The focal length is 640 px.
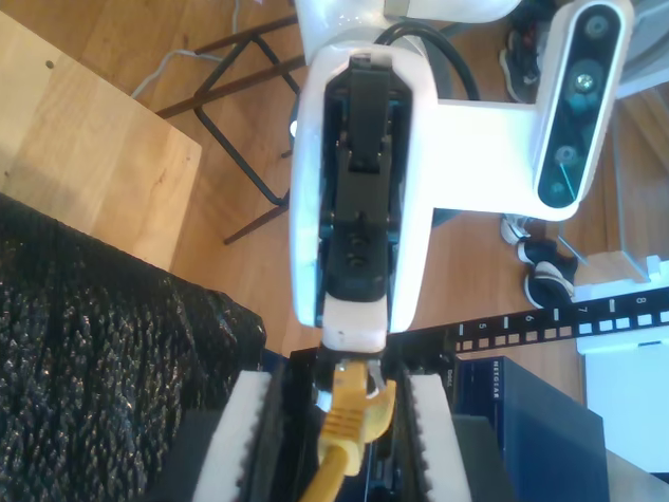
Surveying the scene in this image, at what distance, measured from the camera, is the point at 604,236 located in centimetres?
311.8

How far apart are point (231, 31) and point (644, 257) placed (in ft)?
7.563

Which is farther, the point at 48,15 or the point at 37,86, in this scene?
the point at 48,15

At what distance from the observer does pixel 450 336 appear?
1.879 feet

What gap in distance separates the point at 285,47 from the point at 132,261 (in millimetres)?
1699

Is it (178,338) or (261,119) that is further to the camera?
(261,119)

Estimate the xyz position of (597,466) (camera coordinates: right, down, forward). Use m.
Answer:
(0.255, 0.209, 0.627)

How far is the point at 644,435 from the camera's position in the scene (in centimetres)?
256.9

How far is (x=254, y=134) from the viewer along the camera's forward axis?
1.974 metres

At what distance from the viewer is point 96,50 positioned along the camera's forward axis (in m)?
1.679

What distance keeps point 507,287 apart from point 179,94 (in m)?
1.722

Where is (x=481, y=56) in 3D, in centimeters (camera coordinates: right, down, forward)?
(70.5, -93.4, 309.6)

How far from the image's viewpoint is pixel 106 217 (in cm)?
63.0

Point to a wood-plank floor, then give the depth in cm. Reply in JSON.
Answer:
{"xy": [135, 41], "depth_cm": 177.9}

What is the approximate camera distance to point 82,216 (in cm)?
61.4

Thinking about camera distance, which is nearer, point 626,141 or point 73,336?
point 73,336

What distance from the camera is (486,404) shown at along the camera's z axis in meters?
0.520

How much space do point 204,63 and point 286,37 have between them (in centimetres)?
31.3
